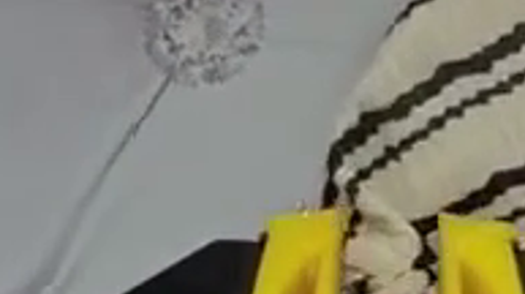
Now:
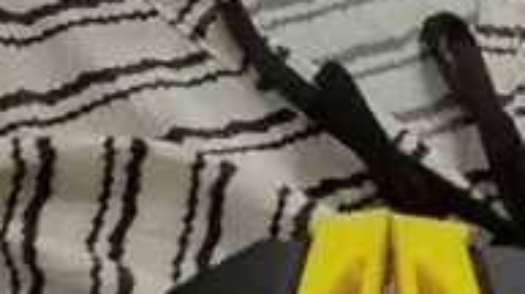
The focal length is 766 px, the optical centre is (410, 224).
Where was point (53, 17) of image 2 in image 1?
out of view
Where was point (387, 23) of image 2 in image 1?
out of view
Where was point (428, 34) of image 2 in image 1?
out of view
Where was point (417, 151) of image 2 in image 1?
out of view
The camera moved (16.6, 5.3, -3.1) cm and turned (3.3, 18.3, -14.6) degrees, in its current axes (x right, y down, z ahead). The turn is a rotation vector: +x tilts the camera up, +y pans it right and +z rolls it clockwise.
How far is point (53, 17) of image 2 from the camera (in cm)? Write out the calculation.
Match in image 1: out of view, so can't triangulate
Estimated depth ≈ 25.9 cm
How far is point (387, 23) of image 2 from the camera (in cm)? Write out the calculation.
Match in image 1: out of view, so can't triangulate
Estimated depth ≈ 30.3 cm
